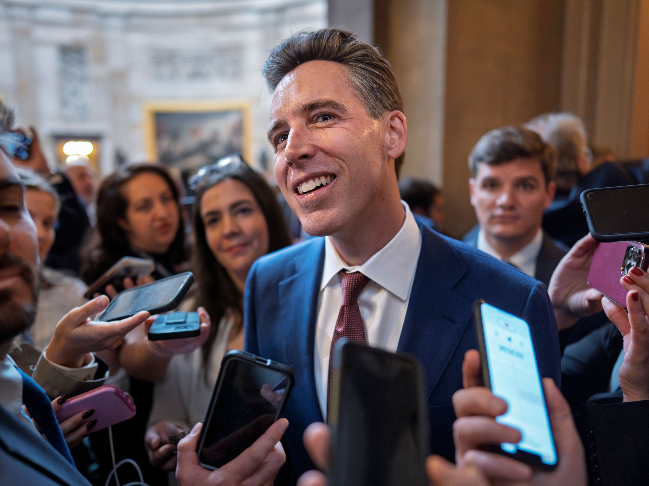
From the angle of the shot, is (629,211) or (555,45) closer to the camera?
(629,211)

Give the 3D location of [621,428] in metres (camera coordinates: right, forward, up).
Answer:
(0.74, 1.23, -0.46)

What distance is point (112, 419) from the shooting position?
4.63ft

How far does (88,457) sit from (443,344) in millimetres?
1361

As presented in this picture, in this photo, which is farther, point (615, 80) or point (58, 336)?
point (615, 80)

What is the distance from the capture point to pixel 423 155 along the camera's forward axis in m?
4.39

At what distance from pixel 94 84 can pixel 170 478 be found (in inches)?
562

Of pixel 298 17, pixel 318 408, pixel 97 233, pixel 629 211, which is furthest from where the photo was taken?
pixel 298 17

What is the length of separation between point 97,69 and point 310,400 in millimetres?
14793

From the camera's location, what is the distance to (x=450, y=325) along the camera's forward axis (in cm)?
139

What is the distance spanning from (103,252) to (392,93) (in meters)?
2.07

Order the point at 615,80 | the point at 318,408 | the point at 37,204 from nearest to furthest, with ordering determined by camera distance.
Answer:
the point at 318,408 < the point at 37,204 < the point at 615,80

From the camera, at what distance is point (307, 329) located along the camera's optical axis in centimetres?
155

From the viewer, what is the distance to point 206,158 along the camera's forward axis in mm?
14371

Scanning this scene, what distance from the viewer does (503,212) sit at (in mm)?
2590

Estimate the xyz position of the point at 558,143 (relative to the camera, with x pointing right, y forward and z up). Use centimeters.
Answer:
(159, 337, 68)

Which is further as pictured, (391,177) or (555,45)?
(555,45)

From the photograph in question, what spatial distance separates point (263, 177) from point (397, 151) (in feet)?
3.96

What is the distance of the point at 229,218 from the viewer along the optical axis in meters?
2.40

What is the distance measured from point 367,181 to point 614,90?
435 cm

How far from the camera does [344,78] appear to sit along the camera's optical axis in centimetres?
145

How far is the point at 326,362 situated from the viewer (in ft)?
5.00

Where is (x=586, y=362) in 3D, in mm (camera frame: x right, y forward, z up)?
(946, 1788, -433)
